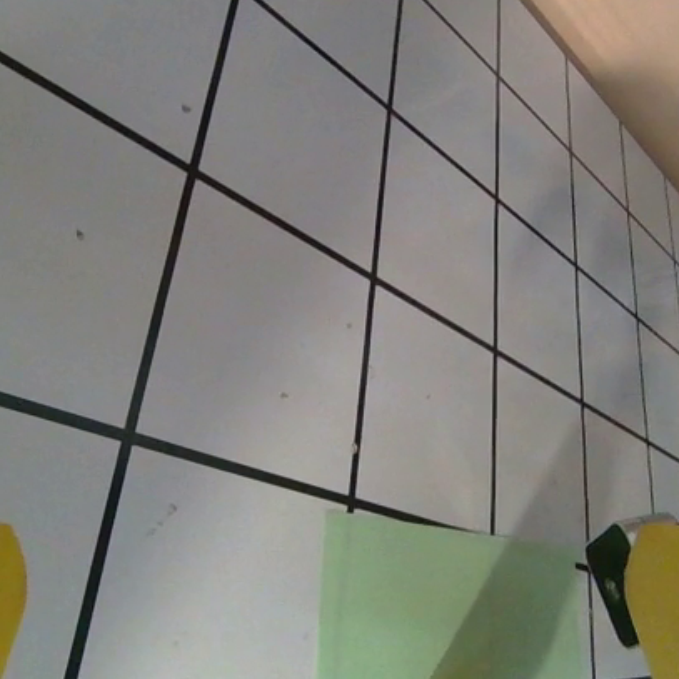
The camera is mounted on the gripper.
wrist camera vertical offset from the gripper's centerline to the green sheet at (452,614)
6.8 in down
Side of the green sheet at (452,614) with respect to the end effector: left or right?
right
